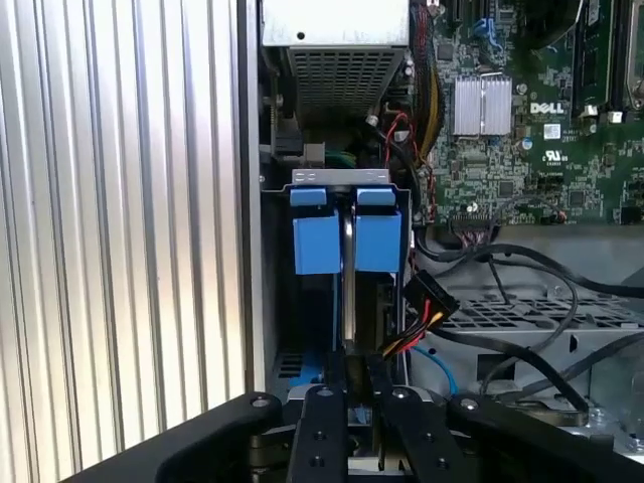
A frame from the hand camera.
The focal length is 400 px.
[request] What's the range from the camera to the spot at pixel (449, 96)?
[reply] 311 millimeters
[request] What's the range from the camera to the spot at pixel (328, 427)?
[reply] 85 millimeters
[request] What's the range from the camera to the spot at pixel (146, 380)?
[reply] 346 millimeters
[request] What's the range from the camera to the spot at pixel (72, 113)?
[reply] 326 millimeters
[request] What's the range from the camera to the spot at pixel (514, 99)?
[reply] 312 millimeters
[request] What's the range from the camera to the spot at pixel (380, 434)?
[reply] 96 millimeters
